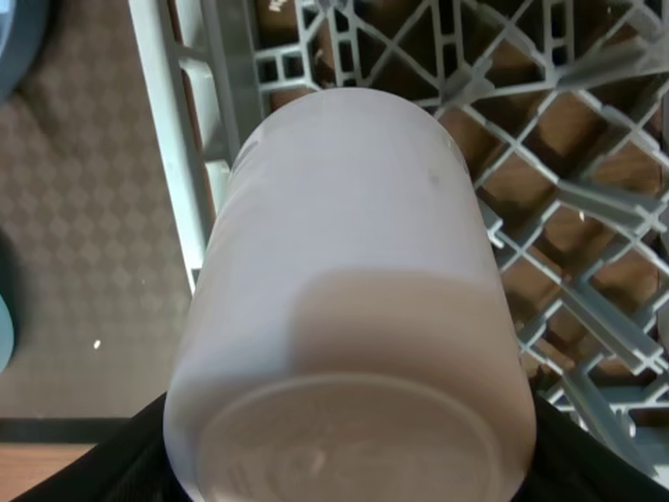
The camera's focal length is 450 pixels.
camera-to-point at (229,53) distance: 20.1 cm
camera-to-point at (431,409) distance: 6.3 cm
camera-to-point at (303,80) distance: 22.8 cm
